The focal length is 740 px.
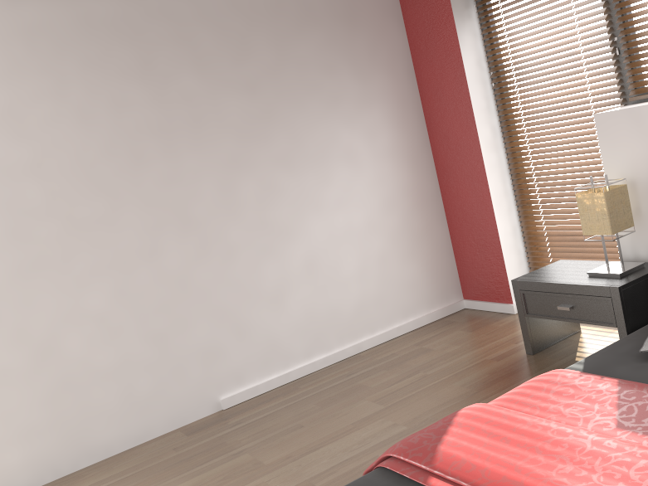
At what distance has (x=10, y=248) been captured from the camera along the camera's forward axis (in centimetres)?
377

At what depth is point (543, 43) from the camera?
13.8 ft

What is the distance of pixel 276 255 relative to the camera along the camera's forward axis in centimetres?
449

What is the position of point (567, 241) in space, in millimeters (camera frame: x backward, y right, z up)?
(-4455, 1495, 7)

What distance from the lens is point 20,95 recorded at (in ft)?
12.4

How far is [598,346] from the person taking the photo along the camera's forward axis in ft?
12.6

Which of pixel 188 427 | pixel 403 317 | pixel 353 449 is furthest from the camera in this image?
pixel 403 317

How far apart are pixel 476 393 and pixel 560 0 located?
7.42 feet

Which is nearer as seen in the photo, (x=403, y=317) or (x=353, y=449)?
(x=353, y=449)

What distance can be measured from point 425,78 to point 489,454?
10.7 ft

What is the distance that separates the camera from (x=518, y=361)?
3.92 m

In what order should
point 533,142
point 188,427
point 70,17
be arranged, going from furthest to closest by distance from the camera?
point 533,142 → point 188,427 → point 70,17

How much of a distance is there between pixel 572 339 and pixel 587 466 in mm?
2160

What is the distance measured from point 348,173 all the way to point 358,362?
1203 millimetres

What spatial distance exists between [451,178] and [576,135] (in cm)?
100

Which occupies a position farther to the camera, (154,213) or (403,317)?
(403,317)

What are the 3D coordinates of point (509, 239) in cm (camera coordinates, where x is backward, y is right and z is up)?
(-476, 121, 2)

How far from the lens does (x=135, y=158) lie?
4070mm

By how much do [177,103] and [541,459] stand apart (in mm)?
2911

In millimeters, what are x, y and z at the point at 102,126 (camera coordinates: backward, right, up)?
(-3985, -1180, 624)

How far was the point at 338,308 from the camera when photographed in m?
4.71

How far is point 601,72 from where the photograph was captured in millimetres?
3928

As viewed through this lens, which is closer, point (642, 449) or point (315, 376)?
point (642, 449)
